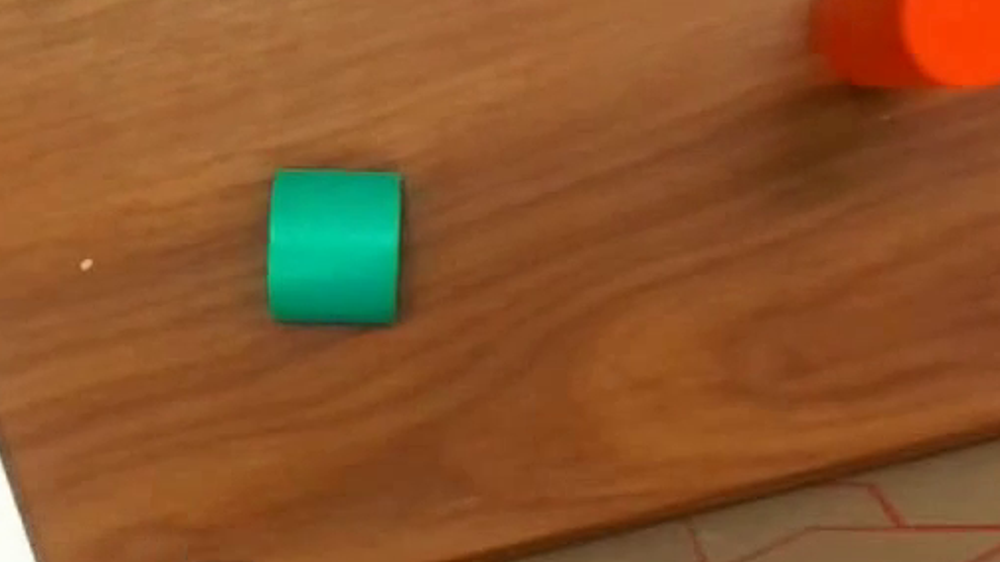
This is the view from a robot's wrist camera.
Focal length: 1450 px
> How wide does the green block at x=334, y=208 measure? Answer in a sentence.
The width across the green block at x=334, y=208 works out to 2.9 centimeters.
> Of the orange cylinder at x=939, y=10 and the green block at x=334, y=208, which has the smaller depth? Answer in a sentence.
The orange cylinder at x=939, y=10 and the green block at x=334, y=208 differ in depth, and the closer of them is the orange cylinder.
